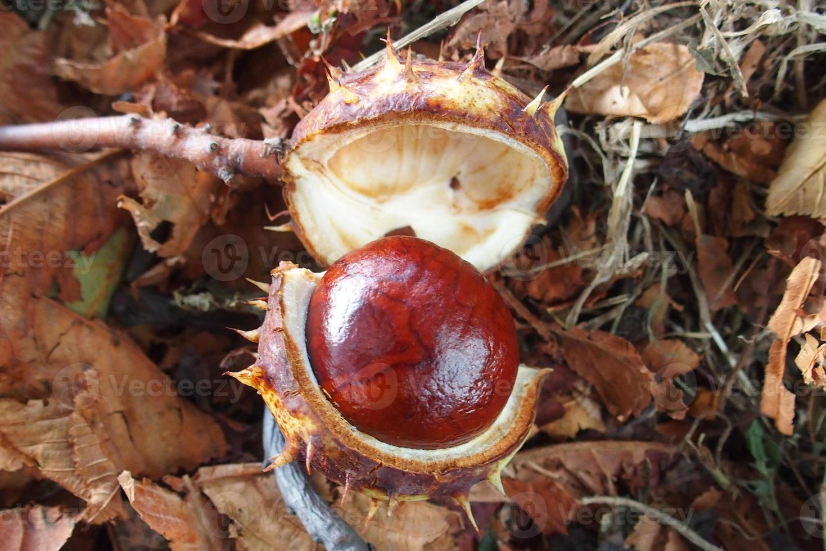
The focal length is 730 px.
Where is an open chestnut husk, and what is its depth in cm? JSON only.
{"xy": [411, 375], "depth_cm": 10.3}
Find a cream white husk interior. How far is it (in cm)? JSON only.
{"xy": [418, 189], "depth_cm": 13.9}
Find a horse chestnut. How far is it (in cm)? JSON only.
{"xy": [412, 343], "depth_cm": 10.4}
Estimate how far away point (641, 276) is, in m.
0.144
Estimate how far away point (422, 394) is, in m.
0.104
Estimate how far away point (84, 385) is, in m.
0.130
